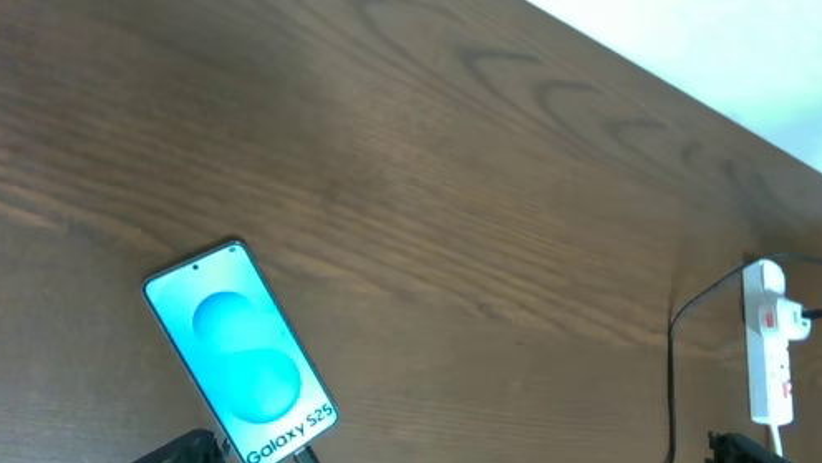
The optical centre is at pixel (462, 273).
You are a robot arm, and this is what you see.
- Find the phone in the camera frame (x right, y down, z forward) and report its coordinates in centimetres.
= [-16.1, 2.5, 35.2]
- Tell me the coordinates of the white adapter in the camera's frame of reference, where the axes are x right, y down, z forward, in centimetres.
= [37.6, 6.1, 64.1]
